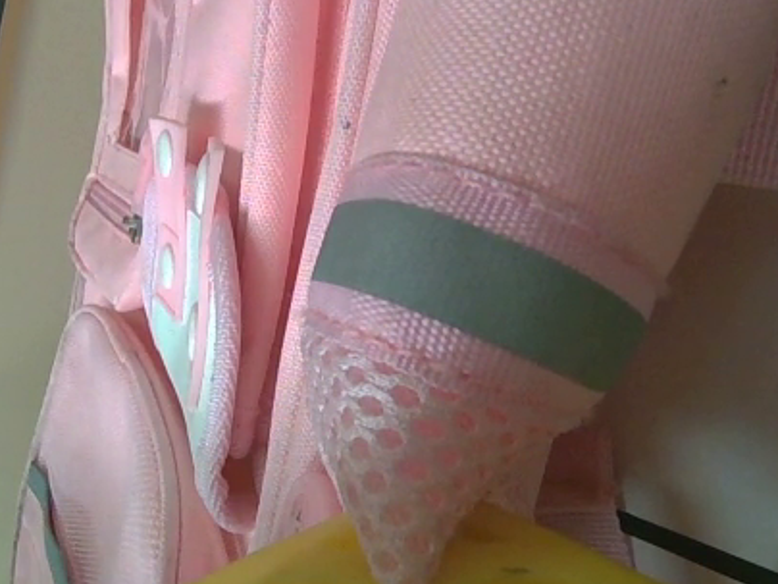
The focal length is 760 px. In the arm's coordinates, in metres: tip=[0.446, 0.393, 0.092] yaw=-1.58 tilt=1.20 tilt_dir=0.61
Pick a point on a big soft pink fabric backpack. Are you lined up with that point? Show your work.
Big soft pink fabric backpack: pixel (451, 43)
Where the gripper would land if lowered vertically: (769, 545)
Gap right in the picture: about 0.035 m (measured in the arm's xy plane; from this camera angle, the point appears left of the landing spot)
Gap up in the picture: about 0.043 m
Picture right, in the arm's axes = (cos(yaw), sin(yaw)) = (cos(-1.58), sin(-1.58)) = (-0.009, -1.000)
Picture up, in the arm's axes = (-sin(yaw), cos(yaw)) = (1.000, -0.009)
Move = gap right * picture right + gap up * picture up = 0.035 * (-0.009, -1.000) + 0.043 * (1.000, -0.009) = (0.043, -0.035) m
New position = tip + move = (0.446, 0.393) + (0.043, -0.035) = (0.489, 0.358) m
Distance to move = sqrt(0.043^2 + (-0.035)^2) = 0.055 m
Lined up (within 0.02 m)? 0.055 >= 0.02, so no
